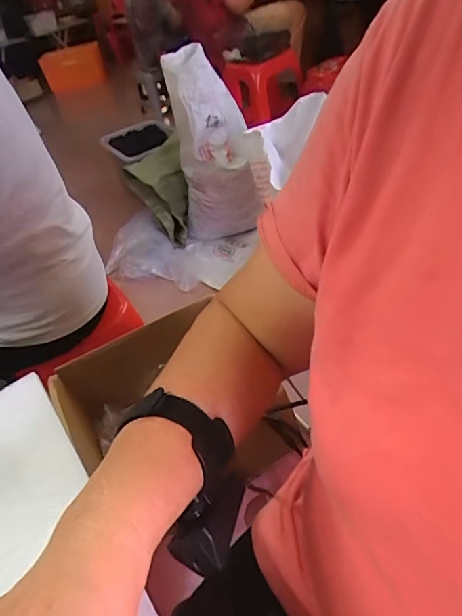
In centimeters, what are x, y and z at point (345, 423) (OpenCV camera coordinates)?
(6.3, 6.4, 25.2)

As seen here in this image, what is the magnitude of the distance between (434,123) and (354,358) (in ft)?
0.387

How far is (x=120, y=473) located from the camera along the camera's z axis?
24.4 centimetres

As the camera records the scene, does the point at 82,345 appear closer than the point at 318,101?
Yes

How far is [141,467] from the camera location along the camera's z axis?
0.809 feet

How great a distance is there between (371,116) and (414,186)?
0.042 metres

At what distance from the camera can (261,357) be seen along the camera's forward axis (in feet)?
1.163

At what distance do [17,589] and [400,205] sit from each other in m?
0.253

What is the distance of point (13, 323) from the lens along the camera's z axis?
769 mm

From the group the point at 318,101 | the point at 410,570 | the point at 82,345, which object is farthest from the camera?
the point at 318,101

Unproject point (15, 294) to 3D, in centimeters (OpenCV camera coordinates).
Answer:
(-35.7, -2.2, 75.0)

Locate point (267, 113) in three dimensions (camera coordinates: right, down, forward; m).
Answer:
(0.213, -1.124, 2.614)

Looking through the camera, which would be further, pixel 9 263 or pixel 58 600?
pixel 9 263

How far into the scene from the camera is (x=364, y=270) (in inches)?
9.02

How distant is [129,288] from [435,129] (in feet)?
5.312

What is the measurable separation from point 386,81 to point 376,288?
0.313 feet

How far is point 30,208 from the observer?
70.6 centimetres

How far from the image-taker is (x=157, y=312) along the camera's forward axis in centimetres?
161.3

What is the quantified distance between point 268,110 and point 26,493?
2624 mm

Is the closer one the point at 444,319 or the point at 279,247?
the point at 444,319

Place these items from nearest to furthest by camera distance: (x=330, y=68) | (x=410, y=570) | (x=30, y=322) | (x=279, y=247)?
(x=410, y=570), (x=279, y=247), (x=30, y=322), (x=330, y=68)

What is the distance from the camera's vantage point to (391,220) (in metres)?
0.217

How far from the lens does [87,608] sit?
193mm
